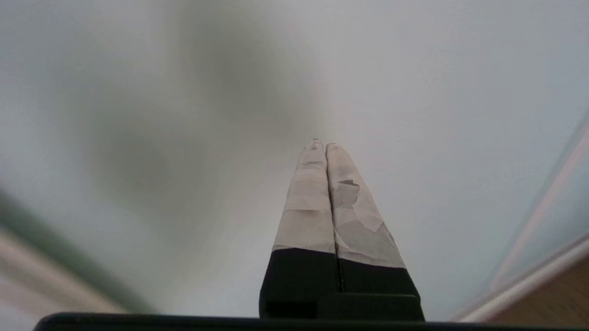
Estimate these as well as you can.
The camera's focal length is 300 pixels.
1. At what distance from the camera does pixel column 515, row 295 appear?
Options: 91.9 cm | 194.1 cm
91.9 cm
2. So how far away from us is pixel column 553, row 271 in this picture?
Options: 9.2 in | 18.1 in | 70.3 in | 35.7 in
35.7 in
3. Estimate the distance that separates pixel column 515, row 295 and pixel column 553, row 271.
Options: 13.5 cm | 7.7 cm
13.5 cm
